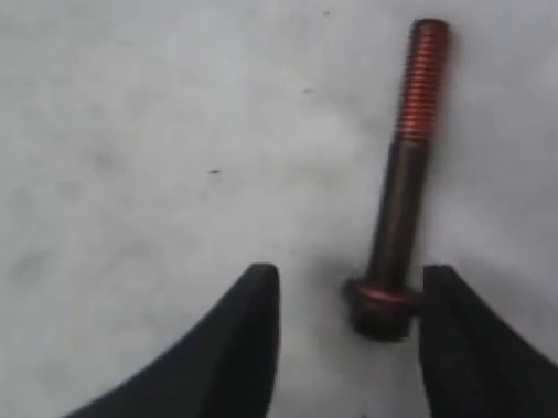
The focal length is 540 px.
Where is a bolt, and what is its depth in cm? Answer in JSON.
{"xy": [383, 304], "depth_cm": 12.8}
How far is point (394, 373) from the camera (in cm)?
13.8
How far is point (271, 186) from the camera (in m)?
0.14
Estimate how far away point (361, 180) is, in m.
0.14
